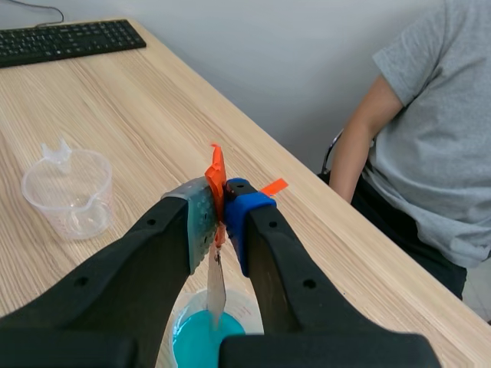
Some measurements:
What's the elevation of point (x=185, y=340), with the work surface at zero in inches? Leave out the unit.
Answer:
1.2
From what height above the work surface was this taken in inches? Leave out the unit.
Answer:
15.0
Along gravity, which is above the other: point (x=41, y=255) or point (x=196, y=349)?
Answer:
point (x=196, y=349)
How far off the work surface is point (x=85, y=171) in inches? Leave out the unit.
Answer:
2.2
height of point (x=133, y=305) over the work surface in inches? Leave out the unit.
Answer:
11.8
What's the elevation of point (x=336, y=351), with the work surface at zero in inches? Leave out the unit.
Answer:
13.2
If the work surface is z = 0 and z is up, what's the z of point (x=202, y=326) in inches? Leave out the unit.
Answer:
1.2
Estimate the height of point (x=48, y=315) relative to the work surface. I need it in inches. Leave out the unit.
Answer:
12.5
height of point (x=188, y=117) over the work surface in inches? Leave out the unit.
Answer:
0.0
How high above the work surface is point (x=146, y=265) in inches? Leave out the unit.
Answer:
11.9
